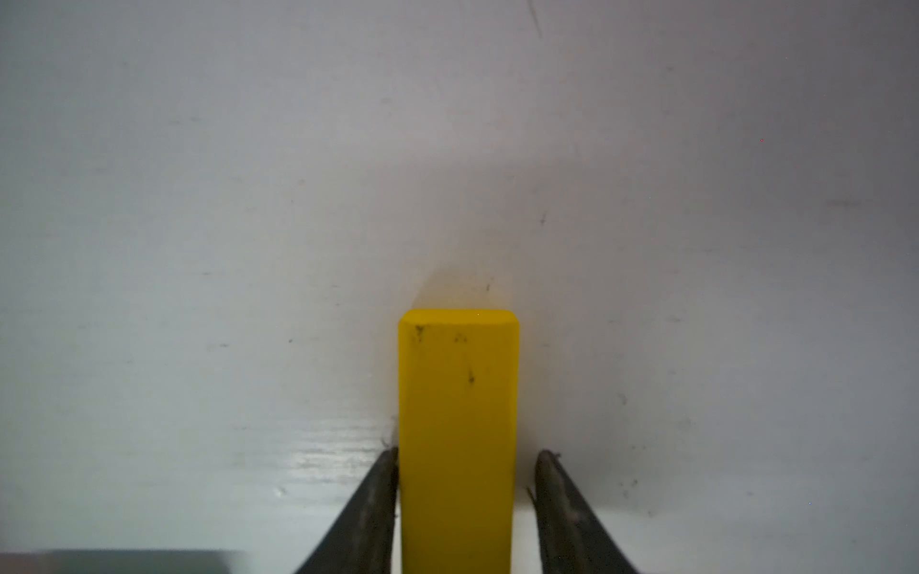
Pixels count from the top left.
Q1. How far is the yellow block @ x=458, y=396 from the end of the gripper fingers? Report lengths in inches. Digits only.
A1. 1.2

